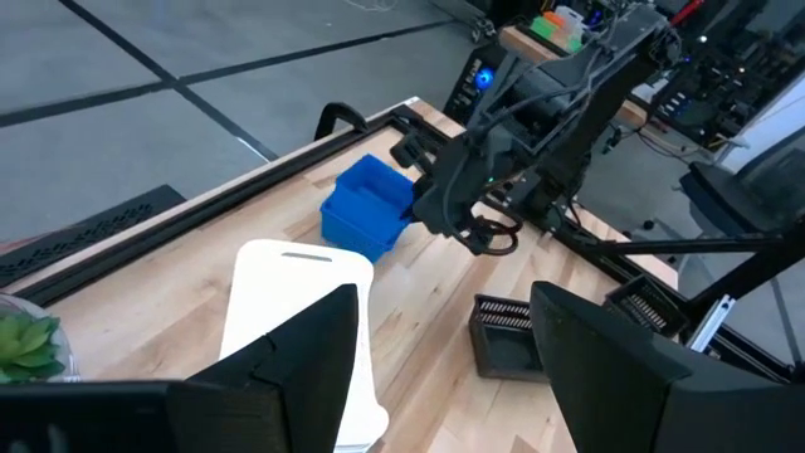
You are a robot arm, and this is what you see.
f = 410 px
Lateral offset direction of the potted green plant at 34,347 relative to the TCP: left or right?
left
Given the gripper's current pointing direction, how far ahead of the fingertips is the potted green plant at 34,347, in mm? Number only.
130
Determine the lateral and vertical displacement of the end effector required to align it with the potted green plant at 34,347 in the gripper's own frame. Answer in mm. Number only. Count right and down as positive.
(-260, 111)
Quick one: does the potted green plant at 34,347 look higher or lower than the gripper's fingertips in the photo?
lower
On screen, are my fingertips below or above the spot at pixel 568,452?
above
